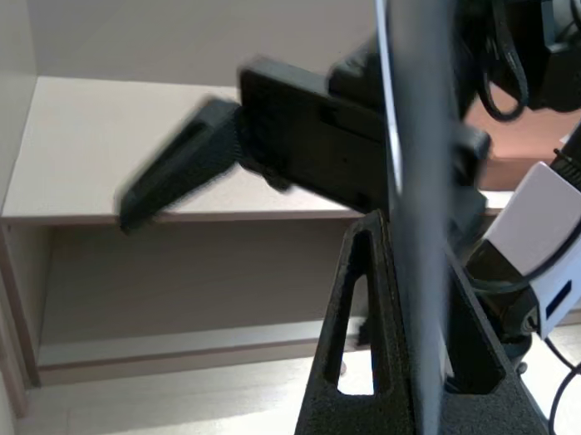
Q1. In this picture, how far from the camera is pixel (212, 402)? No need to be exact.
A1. It's roughly 106 cm from the lens.

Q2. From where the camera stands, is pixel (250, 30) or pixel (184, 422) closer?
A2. Pixel (184, 422), I think.

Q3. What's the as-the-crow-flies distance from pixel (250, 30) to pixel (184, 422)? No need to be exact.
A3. Best guess: 82 cm.

